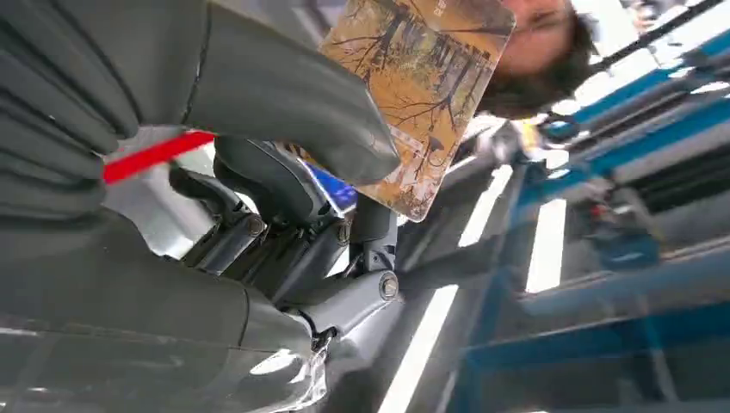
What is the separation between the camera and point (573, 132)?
76.27 inches
